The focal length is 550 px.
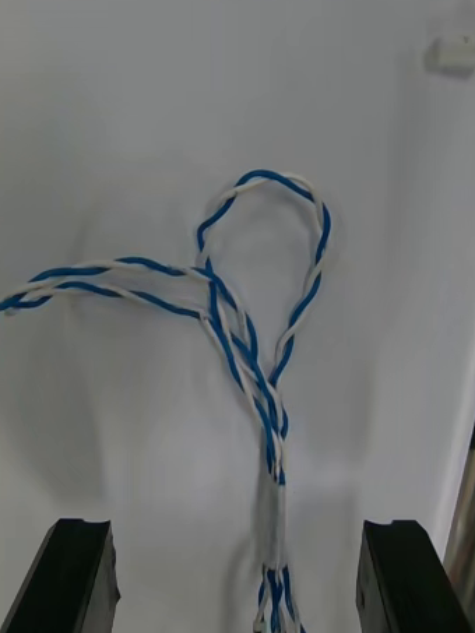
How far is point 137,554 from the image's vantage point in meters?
0.12

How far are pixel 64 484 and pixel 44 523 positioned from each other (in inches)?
0.43

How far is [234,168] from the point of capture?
92 mm

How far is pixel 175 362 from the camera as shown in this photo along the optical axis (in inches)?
4.18

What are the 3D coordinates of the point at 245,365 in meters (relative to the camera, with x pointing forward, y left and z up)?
(0.108, -0.001, -0.009)

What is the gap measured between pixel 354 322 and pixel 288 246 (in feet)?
0.07

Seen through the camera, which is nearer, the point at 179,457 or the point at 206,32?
the point at 206,32

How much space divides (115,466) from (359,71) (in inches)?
3.45

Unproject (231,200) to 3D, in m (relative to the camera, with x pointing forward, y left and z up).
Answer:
(0.095, 0.001, 0.020)

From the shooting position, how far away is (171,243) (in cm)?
9.7

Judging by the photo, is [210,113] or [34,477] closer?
[210,113]

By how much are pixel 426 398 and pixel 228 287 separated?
0.162ft

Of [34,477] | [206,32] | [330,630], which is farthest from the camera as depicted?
[330,630]

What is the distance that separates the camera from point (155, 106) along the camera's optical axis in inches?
3.42

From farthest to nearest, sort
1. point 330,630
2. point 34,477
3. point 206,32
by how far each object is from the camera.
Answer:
point 330,630
point 34,477
point 206,32

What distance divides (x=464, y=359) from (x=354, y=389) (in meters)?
0.02

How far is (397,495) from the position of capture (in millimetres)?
126

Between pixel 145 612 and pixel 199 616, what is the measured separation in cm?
1.2

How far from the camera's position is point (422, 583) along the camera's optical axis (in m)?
0.09

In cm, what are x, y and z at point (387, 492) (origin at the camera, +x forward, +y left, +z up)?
(12.5, -3.3, -3.9)

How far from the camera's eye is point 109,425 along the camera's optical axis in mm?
110

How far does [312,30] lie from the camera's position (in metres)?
0.09

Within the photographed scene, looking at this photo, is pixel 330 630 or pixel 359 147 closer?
pixel 359 147
